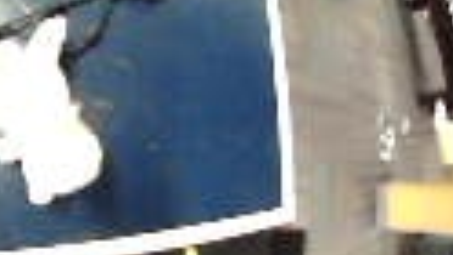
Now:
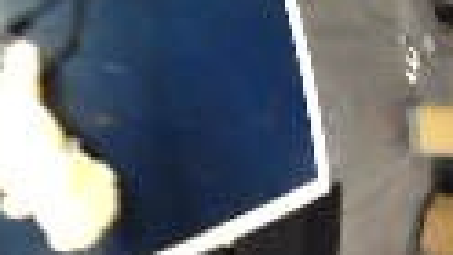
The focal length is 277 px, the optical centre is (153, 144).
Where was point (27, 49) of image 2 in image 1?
[60, 27]
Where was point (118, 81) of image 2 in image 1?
[124, 76]
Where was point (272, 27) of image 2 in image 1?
[260, 70]
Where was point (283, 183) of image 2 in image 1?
[252, 204]
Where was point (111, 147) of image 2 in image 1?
[105, 127]
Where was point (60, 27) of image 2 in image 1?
[89, 20]
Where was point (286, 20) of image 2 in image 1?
[272, 68]
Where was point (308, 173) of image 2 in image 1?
[276, 201]
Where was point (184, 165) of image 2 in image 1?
[166, 161]
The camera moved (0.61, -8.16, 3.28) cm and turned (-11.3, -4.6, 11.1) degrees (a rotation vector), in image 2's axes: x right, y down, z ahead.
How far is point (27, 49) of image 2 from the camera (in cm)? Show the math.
Same point in image 1: (60, 27)
Lens distortion: too large to triangulate
Depth ≈ 22.2 cm
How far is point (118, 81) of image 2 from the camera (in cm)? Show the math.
Same point in image 1: (124, 76)
Lens distortion: small
With the camera's turn undone = (124, 76) rotated by (11.3, 4.6, -11.1) degrees = (126, 21)
Shift in y = 21 - 81 = -60 px
Pixels from centre = 21 - 144 = -123 px
Depth = (focal length × move down - pixels from centre × move ahead) / shift = (277 × (-8.16) - (-123) × 3.28) / (-60) = (-2260.32 - (-403.44)) / (-60) = -1856.88 / (-60) = 30.9 cm
